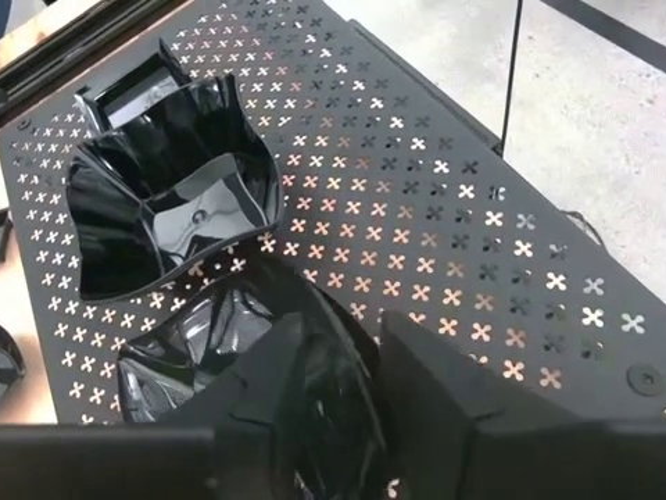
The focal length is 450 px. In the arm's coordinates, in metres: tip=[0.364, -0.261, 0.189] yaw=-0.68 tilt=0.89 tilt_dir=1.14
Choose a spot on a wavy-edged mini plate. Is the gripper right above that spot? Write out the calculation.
Wavy-edged mini plate: at (174, 188)
Going straight down, the gripper lands at: (379, 381)
Error right in the picture ~ -0.093 m
Error up in the picture ~ 0.098 m
Picture right, in the arm's axes = (cos(yaw), sin(yaw)) = (cos(-0.68), sin(-0.68)) = (0.778, -0.629)
Picture up, in the arm's axes = (-sin(yaw), cos(yaw)) = (0.629, 0.778)
Move = error right * picture right + error up * picture up = -0.093 * (0.778, -0.629) + 0.098 * (0.629, 0.778) = (-0.011, 0.135) m
Target = tip + move = (0.364, -0.261) + (-0.011, 0.135) = (0.353, -0.126) m
Distance to move = sqrt((-0.011)**2 + 0.135**2) = 0.135 m
Lined up (within 0.02 m)? 0.135 >= 0.02, so no
